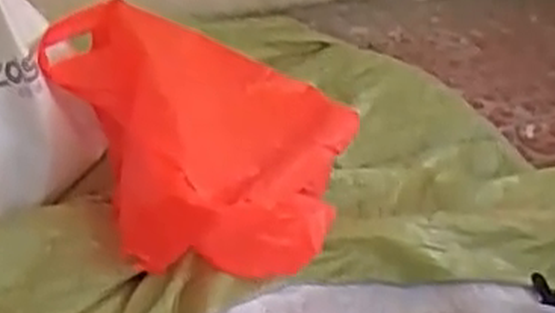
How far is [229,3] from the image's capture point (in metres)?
1.172

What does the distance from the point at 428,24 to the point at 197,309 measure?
581 millimetres

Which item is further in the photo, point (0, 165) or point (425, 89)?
point (425, 89)

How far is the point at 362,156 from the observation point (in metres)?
1.135

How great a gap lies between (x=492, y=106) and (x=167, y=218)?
0.546 metres

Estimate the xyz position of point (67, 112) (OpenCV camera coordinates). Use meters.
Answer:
(-0.234, -0.049, 0.989)

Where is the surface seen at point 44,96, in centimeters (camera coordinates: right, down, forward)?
(-24.1, -6.3, 92.0)

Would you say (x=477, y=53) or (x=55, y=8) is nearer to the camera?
(x=55, y=8)

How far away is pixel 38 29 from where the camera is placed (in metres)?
0.904

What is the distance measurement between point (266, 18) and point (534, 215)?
1.366ft

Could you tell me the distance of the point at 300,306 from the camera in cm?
92.2

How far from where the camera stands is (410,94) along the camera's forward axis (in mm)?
1110

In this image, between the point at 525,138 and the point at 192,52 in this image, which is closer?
the point at 192,52

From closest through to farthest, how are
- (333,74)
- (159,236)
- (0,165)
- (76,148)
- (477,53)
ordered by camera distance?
(159,236), (0,165), (76,148), (333,74), (477,53)

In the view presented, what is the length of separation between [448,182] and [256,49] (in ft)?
0.991

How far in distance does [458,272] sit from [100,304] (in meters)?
0.370

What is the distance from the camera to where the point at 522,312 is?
765 mm

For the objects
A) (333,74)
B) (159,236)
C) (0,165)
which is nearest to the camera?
(159,236)

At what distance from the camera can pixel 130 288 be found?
36.05 inches

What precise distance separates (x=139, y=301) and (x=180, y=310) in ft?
0.150

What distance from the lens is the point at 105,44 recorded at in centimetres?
96.1

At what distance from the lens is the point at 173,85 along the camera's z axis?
0.910 meters

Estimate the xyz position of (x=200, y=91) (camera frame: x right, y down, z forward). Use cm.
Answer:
(-7.9, -6.6, 91.4)
